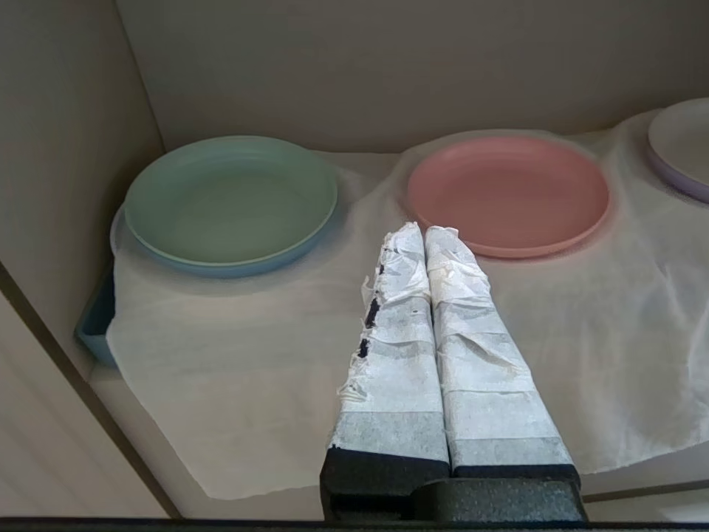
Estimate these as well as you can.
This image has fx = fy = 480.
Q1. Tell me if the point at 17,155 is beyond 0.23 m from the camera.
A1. yes

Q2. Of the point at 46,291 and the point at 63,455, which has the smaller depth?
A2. the point at 46,291

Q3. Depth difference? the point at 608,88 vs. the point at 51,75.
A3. roughly 0.220 m

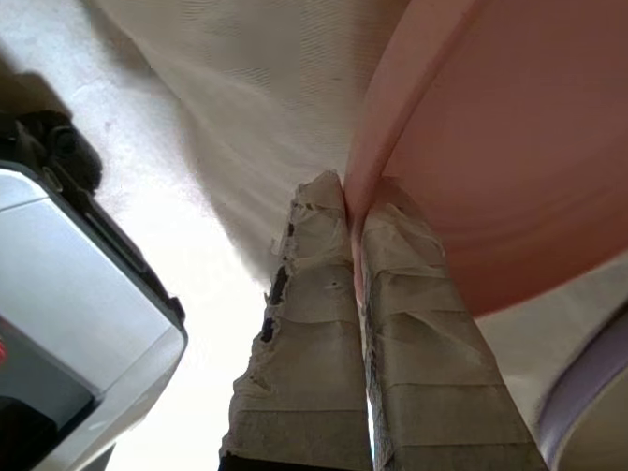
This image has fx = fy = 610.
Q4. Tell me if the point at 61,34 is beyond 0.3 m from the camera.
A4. yes

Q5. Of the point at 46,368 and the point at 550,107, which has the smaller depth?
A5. the point at 550,107

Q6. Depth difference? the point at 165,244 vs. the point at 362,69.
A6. roughly 0.608 m

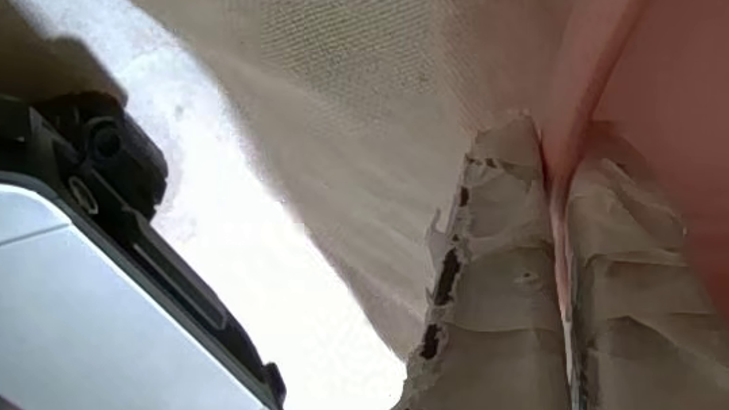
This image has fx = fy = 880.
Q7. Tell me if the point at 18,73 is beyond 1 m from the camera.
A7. no

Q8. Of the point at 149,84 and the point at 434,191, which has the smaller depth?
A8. the point at 434,191

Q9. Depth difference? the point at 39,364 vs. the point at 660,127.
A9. roughly 0.303 m

